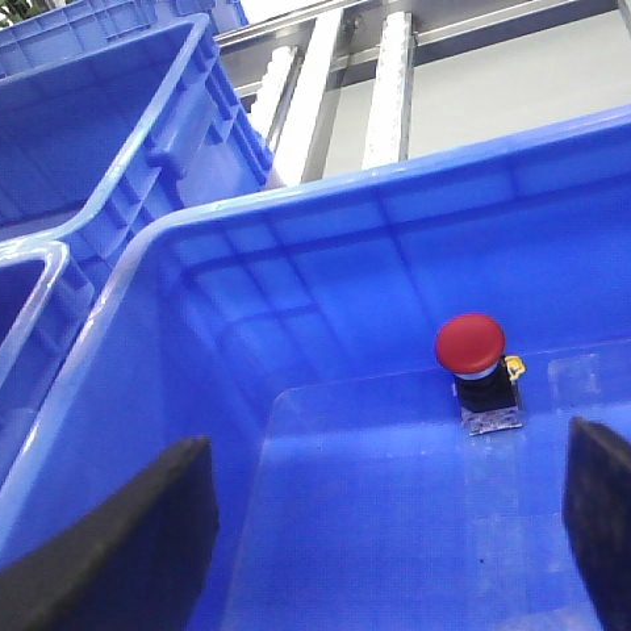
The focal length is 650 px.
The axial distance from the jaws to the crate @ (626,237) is 24 cm.
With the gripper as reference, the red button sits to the right.
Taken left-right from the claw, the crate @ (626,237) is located 13 cm right.
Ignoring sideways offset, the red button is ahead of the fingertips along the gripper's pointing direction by 22 cm.
